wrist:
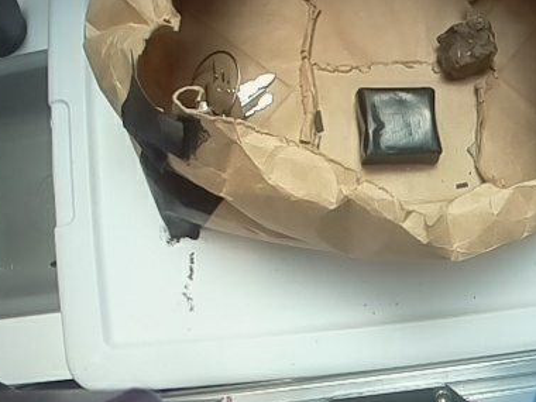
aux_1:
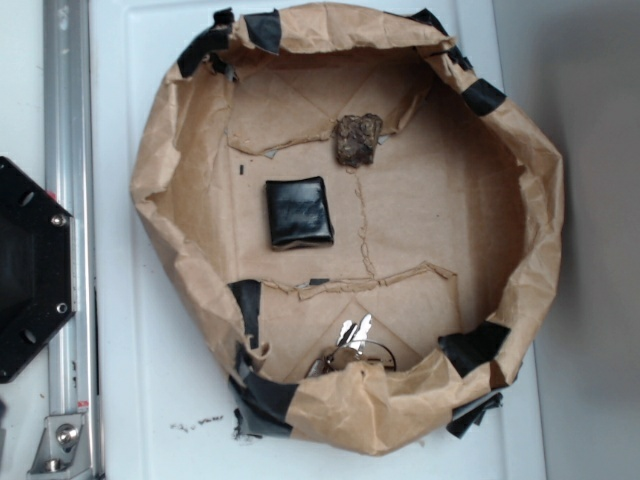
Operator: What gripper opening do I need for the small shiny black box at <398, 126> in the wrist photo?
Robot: 0.047 m.
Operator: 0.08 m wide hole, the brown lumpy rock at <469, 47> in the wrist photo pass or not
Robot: Yep.
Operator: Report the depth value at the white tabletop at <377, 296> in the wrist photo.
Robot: 0.288 m.
